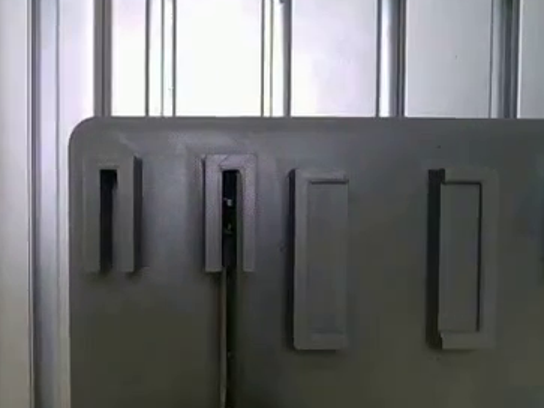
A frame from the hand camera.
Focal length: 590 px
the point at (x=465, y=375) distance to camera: 0.206m
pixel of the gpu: no gpu in this image
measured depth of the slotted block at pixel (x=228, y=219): 0.185m
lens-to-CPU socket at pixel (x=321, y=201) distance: no CPU socket in view
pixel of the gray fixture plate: (x=147, y=378)
